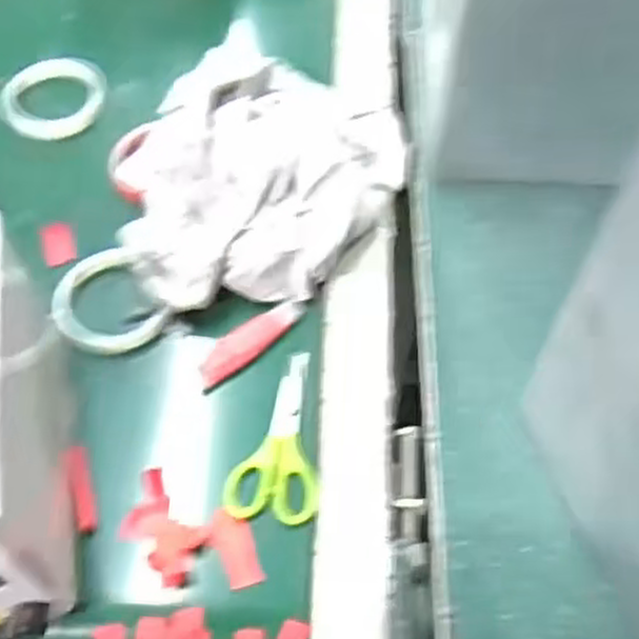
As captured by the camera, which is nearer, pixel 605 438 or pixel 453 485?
pixel 605 438

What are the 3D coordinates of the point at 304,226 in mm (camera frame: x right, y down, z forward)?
(-11, -71, 641)

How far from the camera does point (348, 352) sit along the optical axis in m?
0.616

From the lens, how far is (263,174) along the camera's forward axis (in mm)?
642

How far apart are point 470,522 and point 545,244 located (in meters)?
0.245

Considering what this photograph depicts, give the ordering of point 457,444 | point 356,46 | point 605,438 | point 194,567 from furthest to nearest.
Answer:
point 356,46
point 457,444
point 194,567
point 605,438

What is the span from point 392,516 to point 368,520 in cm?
1.6

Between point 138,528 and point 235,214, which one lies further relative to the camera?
point 235,214

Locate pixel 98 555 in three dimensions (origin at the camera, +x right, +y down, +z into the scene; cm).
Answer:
(-14.1, 15.1, 53.3)

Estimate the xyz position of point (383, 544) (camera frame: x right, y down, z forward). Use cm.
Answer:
(4.2, 14.6, 53.4)

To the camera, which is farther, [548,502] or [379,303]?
[379,303]

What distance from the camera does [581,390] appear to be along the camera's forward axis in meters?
0.492

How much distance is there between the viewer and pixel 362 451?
57.5cm

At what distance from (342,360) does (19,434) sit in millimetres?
238

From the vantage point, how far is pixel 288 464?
0.571 metres

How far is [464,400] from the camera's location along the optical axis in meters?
0.610

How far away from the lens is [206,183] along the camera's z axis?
25.53 inches

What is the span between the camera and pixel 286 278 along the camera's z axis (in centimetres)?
63.6

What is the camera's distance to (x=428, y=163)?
0.737 meters

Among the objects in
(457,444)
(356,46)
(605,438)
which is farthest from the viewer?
(356,46)

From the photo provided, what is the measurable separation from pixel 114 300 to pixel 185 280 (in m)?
0.061

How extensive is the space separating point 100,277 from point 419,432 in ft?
0.885

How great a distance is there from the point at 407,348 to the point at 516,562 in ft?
0.578
